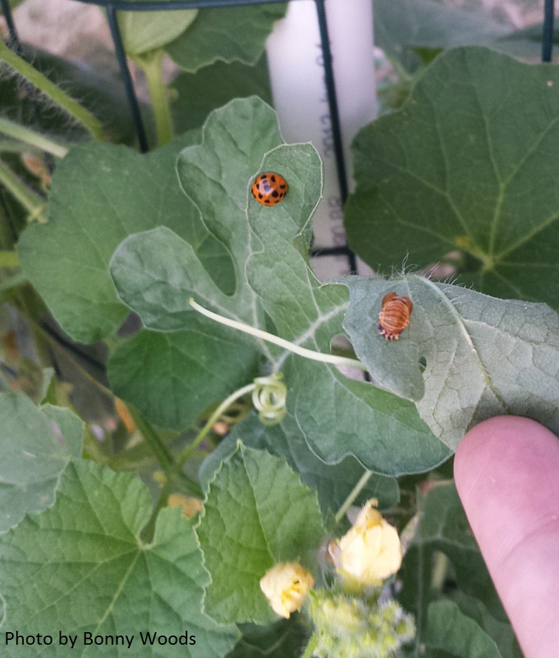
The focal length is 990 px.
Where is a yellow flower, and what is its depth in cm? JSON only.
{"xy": [369, 549], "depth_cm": 18.1}
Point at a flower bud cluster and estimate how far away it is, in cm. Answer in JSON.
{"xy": [351, 595], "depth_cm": 19.0}
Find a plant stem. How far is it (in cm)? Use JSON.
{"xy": [279, 340], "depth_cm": 20.0}
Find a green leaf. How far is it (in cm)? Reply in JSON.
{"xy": [270, 288], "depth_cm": 20.4}
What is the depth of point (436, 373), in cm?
17.8
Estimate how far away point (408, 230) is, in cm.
25.0
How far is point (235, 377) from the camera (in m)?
0.23
